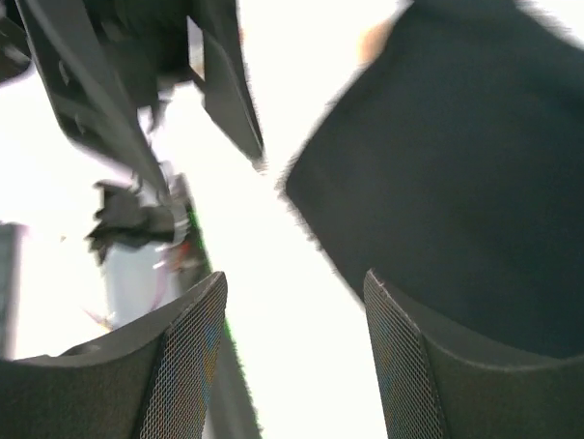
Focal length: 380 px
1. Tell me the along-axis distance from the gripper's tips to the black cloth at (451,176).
Estimated 11.1 cm.
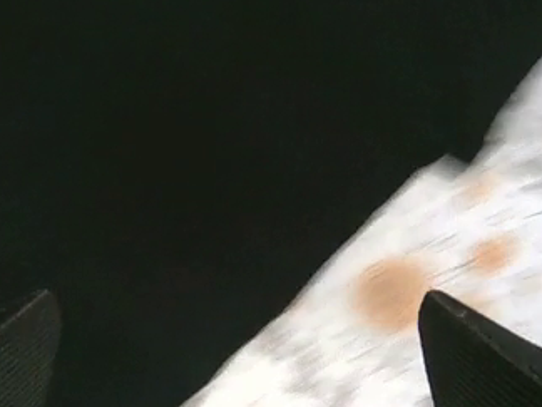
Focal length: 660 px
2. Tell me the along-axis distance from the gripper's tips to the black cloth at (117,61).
Estimated 15.8 cm.
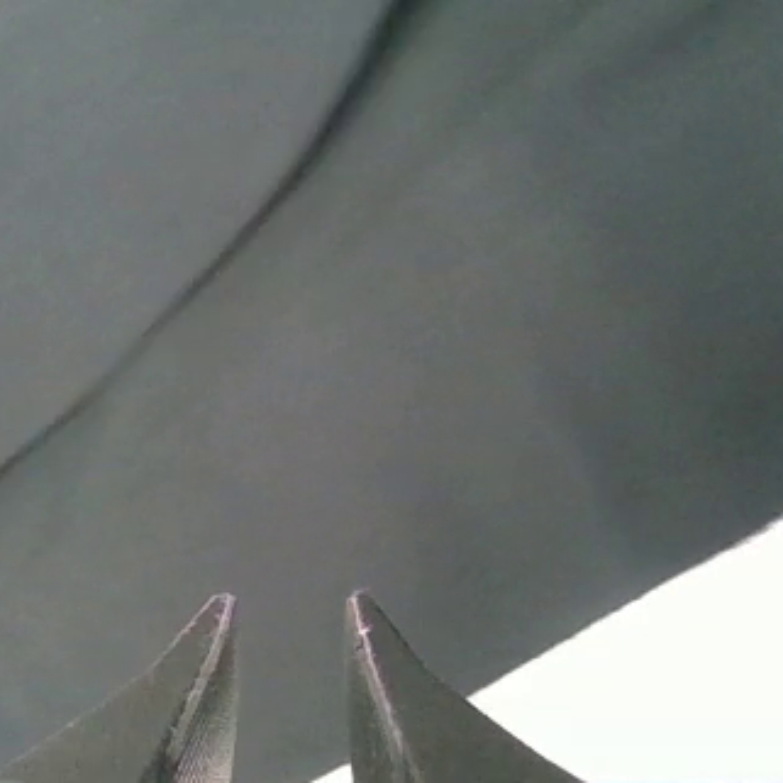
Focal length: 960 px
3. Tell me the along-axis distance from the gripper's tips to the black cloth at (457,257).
Estimated 11.3 cm.
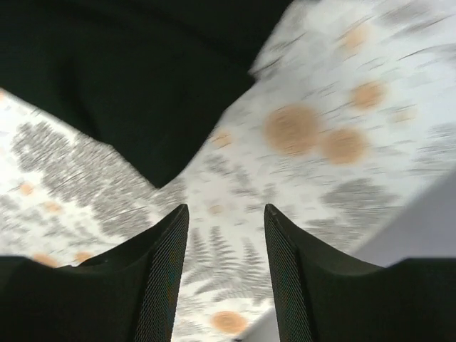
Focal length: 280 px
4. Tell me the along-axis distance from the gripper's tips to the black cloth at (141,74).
Estimated 9.9 cm.
